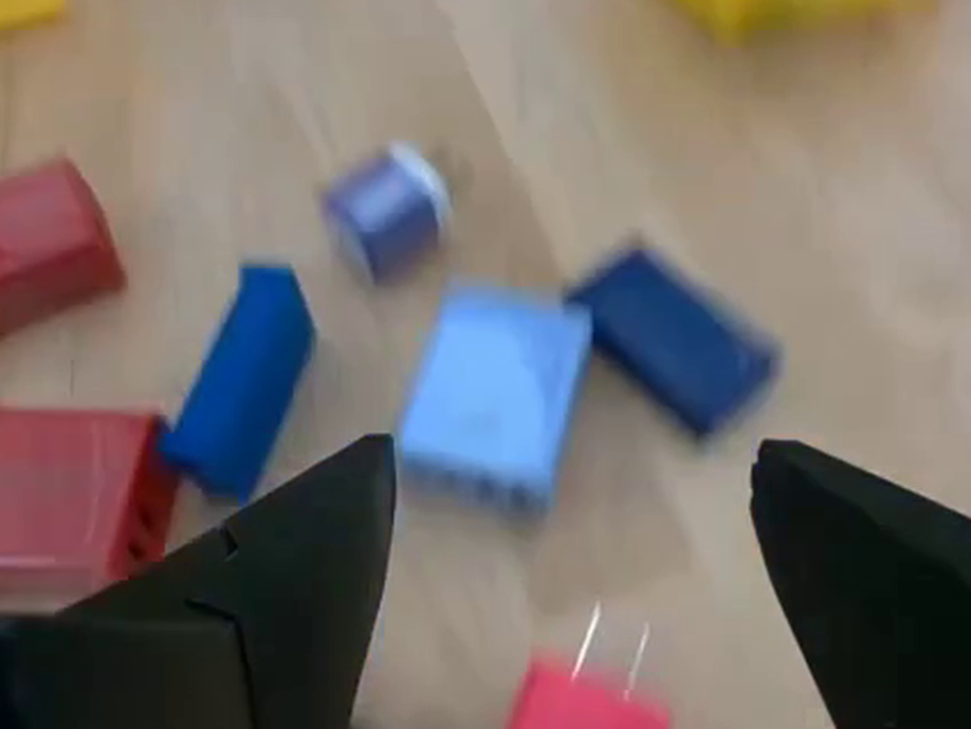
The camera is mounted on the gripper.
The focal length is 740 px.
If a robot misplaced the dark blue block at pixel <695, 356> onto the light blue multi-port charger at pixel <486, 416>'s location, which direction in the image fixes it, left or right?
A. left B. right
B
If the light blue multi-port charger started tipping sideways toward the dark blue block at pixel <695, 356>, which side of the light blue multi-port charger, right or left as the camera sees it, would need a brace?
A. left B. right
B
